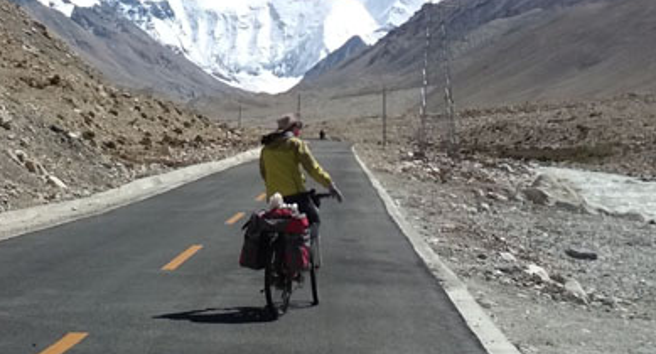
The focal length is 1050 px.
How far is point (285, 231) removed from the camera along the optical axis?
31.6 ft

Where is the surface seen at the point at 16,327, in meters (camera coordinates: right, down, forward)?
(-2.55, 1.24, 8.46)

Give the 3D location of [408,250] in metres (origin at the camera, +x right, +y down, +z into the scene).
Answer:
(1.13, 1.04, 15.27)

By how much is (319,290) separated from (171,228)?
7148 millimetres

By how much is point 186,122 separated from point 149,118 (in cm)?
1185

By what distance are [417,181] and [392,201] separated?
12416 millimetres

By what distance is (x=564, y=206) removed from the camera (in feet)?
108

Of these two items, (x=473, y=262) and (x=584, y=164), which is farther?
(x=584, y=164)

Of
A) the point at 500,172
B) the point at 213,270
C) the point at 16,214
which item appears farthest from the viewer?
the point at 500,172

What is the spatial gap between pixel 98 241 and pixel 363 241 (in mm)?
4014

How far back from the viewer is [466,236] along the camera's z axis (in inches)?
762

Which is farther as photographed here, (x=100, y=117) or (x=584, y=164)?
(x=584, y=164)

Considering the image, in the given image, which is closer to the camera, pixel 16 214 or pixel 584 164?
pixel 16 214

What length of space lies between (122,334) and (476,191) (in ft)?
90.7

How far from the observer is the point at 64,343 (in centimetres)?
789

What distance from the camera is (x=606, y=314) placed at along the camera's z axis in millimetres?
12709

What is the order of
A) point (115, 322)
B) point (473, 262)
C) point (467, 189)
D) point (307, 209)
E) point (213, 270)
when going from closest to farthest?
point (115, 322) → point (307, 209) → point (213, 270) → point (473, 262) → point (467, 189)

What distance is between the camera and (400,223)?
63.6ft

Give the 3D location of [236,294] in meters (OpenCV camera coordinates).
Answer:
(-0.93, 1.20, 10.75)

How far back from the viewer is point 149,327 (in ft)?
28.4

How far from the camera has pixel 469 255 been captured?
1619 centimetres

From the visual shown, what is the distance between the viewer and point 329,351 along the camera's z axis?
8059 millimetres

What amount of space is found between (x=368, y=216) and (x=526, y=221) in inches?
261
